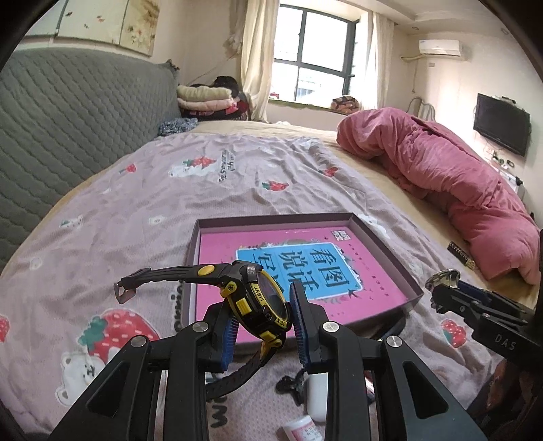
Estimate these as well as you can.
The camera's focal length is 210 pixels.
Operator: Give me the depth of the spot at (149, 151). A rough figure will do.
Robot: Maybe 27 in.
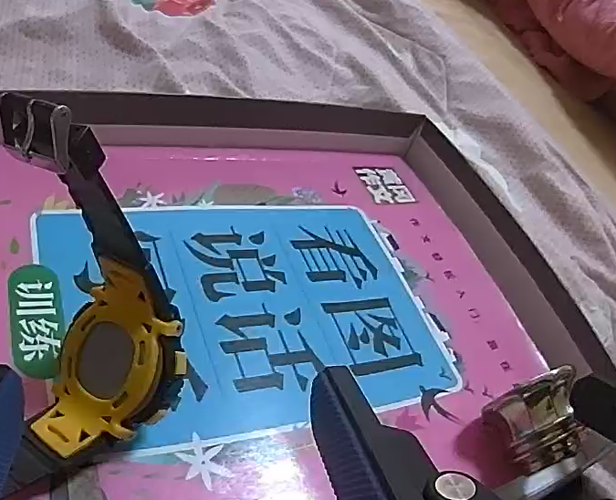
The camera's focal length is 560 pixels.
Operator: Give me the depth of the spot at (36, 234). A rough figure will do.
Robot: Maybe 8 in.
